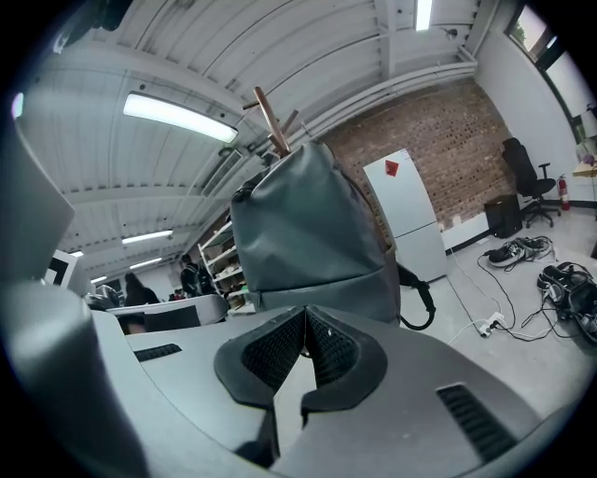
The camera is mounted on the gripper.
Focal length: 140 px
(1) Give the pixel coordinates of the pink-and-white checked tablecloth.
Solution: I can't tell, because I don't see any pink-and-white checked tablecloth.
